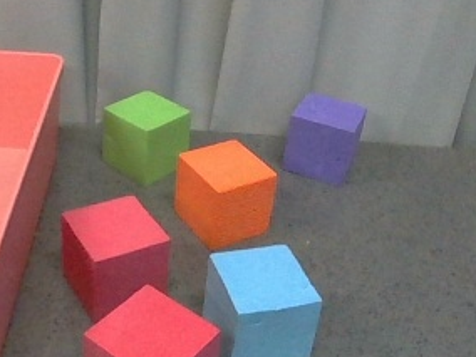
The estimated width of the orange block at 227,190 is 9.0 centimeters.
The estimated depth of the orange block at 227,190 from the camera is 53.0 centimeters.
